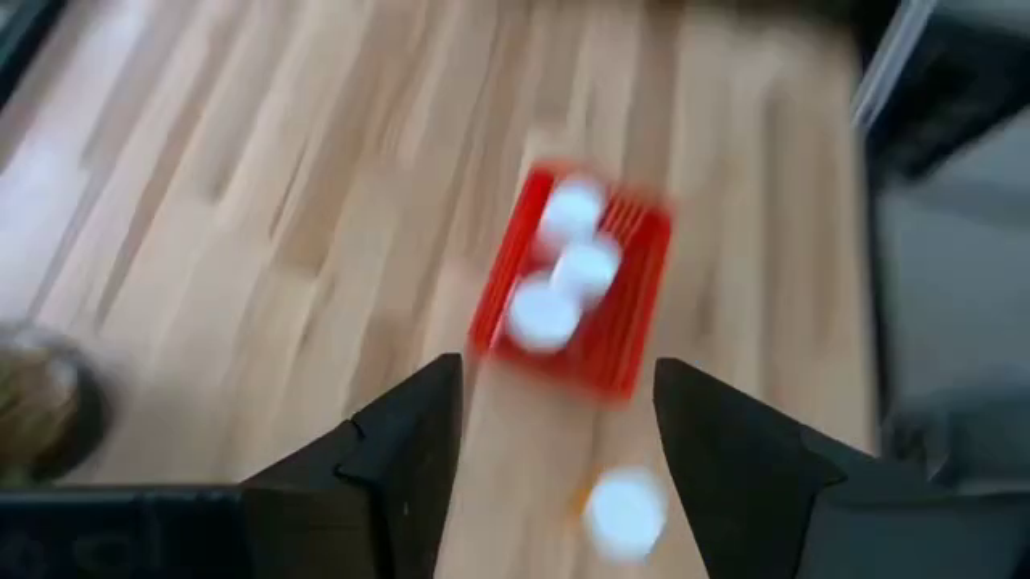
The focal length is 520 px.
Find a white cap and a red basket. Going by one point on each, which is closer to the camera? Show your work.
White cap: pixel (623, 515), depth: about 30.3 cm
Red basket: pixel (596, 364), depth: about 34.8 cm
Compare the depths: 30.3 < 34.8
Closer: white cap
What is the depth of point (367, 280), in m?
0.397
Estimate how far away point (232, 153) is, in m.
0.417
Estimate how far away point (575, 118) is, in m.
0.476
